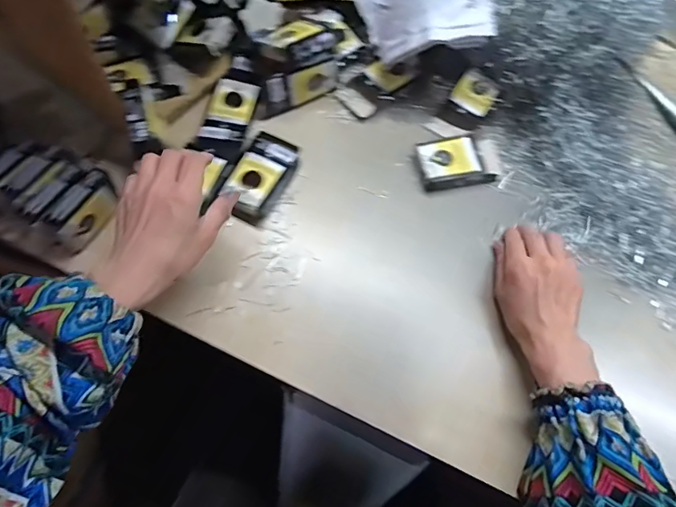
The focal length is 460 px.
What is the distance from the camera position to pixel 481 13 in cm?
50.0

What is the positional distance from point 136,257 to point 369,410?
0.253 m

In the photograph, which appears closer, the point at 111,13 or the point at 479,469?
the point at 479,469

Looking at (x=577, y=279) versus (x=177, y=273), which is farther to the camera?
(x=577, y=279)

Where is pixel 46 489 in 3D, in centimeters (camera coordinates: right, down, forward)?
(-22.0, 17.8, 34.5)

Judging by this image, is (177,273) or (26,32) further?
(26,32)

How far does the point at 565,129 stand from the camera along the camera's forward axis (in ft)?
1.730

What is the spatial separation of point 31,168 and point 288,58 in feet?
0.943

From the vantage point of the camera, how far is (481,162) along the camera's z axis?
0.532 metres

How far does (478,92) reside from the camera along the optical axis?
572 millimetres

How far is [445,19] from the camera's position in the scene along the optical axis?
50.2 cm

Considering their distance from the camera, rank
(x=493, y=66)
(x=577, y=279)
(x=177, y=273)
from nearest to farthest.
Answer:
(x=177, y=273), (x=577, y=279), (x=493, y=66)

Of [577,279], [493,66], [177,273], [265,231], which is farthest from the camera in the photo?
[493,66]

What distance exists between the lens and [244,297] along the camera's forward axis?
18.40 inches

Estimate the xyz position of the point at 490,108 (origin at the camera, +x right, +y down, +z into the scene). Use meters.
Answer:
(0.189, -0.179, 0.566)

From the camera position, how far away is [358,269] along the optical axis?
496 mm

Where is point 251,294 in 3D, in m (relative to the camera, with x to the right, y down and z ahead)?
(-0.089, 0.042, 0.469)

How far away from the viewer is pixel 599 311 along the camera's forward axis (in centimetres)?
49.1

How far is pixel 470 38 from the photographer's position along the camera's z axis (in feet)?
1.650

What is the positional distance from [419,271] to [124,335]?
0.296 metres

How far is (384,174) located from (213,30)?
0.879 ft

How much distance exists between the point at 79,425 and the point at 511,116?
0.564 meters

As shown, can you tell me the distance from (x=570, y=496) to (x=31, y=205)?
20.66 inches
